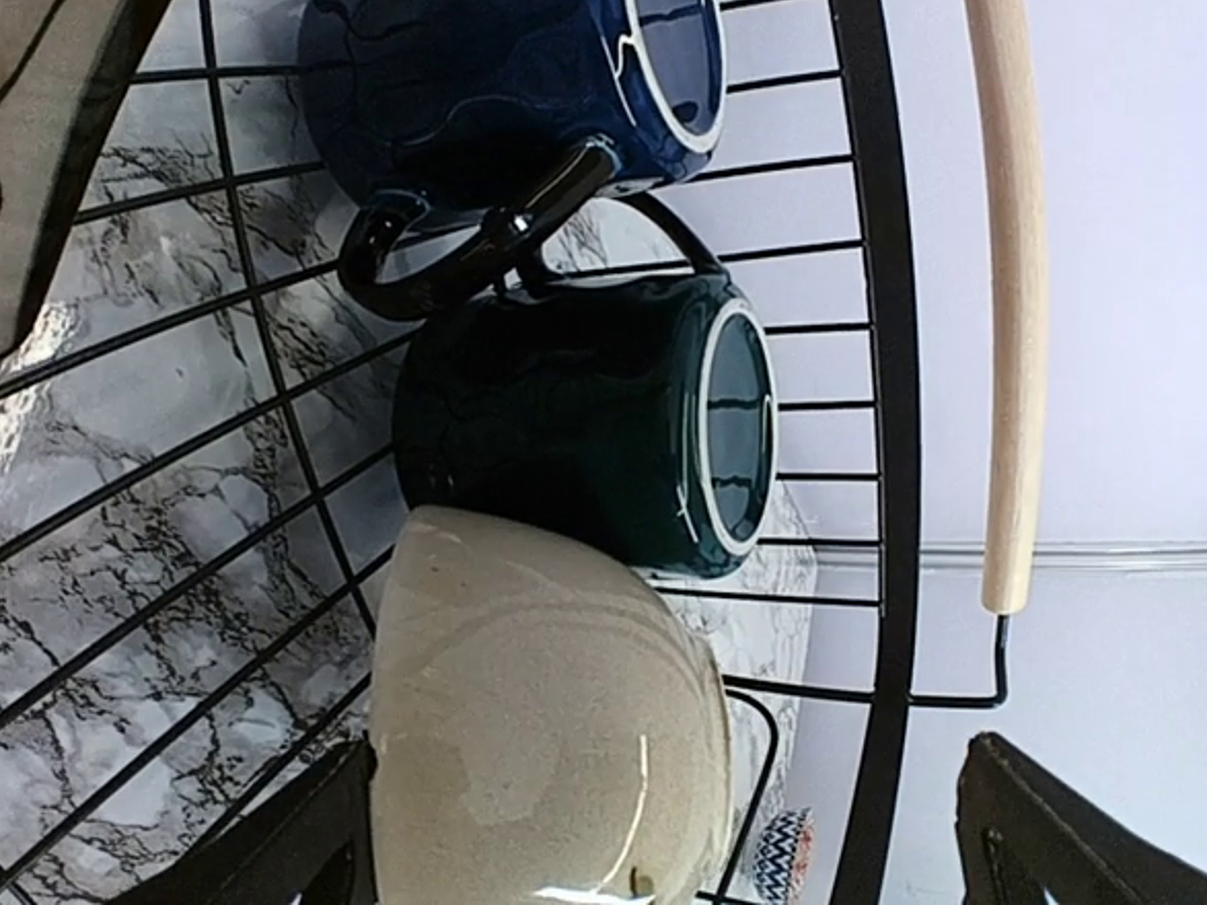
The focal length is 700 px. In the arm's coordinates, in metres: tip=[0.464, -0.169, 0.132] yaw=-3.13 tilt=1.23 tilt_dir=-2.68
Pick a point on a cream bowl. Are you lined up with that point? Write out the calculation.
Cream bowl: at (547, 710)
Spot straight below the gripper: (197, 646)
Offset right in the image: about 0.010 m
Offset up in the image: about 0.004 m
Image right, in the arm's axes = (cos(yaw), sin(yaw)) = (cos(-3.13), sin(-3.13)) = (-1.000, -0.012)
Image up, in the arm's axes = (-sin(yaw), cos(yaw)) = (0.012, -1.000)
Move = offset right * image right + offset up * image up = 0.010 * (-1.000, -0.012) + 0.004 * (0.012, -1.000) = (-0.010, -0.004) m
Goal = tip + move = (0.464, -0.169) + (-0.010, -0.004) = (0.454, -0.173) m
Length of the move = sqrt((-0.010)^2 + (-0.004)^2) = 0.011 m
Lined up (within 0.02 m)? 0.011 < 0.02, so yes
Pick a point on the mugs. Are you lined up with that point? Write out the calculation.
Mugs: at (506, 31)
Spot straight below the gripper: (197, 646)
Offset right in the image: about 0.017 m
Offset up in the image: about 0.133 m
Image right, in the arm's axes = (cos(yaw), sin(yaw)) = (cos(-3.13), sin(-3.13)) = (-1.000, -0.012)
Image up, in the arm's axes = (-sin(yaw), cos(yaw)) = (0.012, -1.000)
Move = offset right * image right + offset up * image up = 0.017 * (-1.000, -0.012) + 0.133 * (0.012, -1.000) = (-0.015, -0.133) m
Goal = tip + move = (0.464, -0.169) + (-0.015, -0.133) = (0.449, -0.302) m
Length of the move = sqrt((-0.015)^2 + (-0.133)^2) = 0.134 m
Lined up (within 0.02 m)? 0.134 >= 0.02, so no
